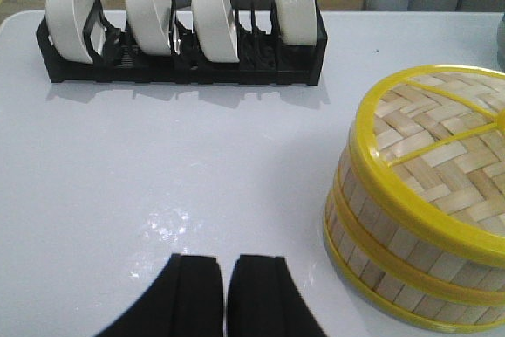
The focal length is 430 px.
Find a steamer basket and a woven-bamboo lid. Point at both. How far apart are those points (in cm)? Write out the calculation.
Steamer basket: pixel (414, 211), depth: about 31.7 cm
Woven-bamboo lid: pixel (426, 144), depth: about 34.2 cm
Offset in the image plane: about 5.6 cm
Depth offset = 34.2 - 31.7 = 2.5 cm
Total distance = sqrt(offset in the image plane^2 + depth offset^2) = sqrt(5.6^2 + 2.5^2) = 6.1 cm
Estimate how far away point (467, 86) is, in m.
0.385
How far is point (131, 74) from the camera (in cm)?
63.7
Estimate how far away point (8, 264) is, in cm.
43.4
